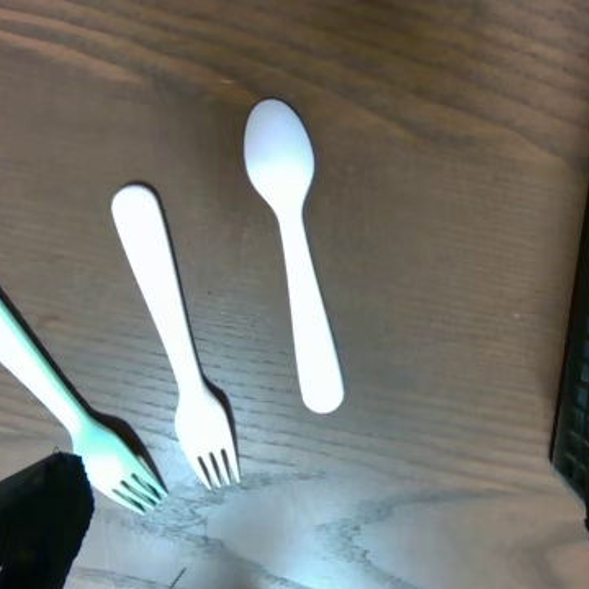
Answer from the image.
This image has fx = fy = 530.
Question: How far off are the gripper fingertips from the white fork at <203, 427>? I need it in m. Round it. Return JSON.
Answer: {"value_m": 0.19}

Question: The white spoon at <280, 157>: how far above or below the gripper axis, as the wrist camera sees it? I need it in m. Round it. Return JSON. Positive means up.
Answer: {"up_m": 0.02}

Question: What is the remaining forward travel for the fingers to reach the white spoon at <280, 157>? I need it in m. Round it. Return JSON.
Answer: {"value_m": 0.19}

